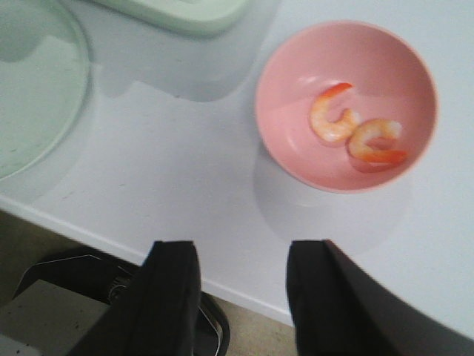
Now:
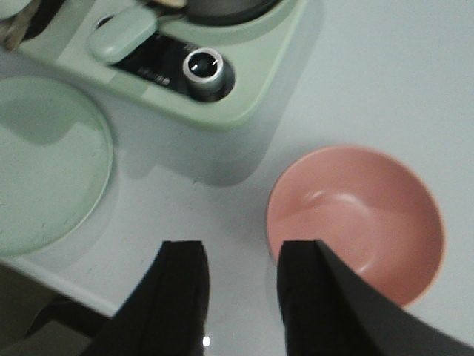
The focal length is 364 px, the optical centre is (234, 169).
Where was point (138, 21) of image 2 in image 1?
out of view
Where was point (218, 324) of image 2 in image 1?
[209, 237]
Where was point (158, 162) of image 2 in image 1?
[135, 77]
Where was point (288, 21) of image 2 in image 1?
out of view
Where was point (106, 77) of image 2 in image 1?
out of view
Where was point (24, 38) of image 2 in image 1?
out of view
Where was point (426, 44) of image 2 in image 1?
out of view
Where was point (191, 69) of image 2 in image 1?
out of view
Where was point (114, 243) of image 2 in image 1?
[95, 163]
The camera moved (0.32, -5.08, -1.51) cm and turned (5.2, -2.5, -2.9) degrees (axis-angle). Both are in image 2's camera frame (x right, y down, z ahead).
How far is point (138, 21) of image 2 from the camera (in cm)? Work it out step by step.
Same point in image 1: out of view, so can't triangulate
Estimated depth ~ 29.8 cm
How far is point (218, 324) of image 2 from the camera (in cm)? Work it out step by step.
Same point in image 1: (209, 237)
Lens distortion: small
With the camera's turn undone = (209, 237) rotated by (-5.2, 2.5, 2.9) degrees = (220, 271)
Parallax in y = 271 - 324 = -53 px
Pixels from centre = 271 - 169 = 102 px
Depth = (focal length * move down - pixels from centre * move ahead) / parallax = (364 * (-5.08) - 102 * (-1.51)) / (-53) = (-1849.12 - (-154.02)) / (-53) = -1695.1 / (-53) = 32.0 cm
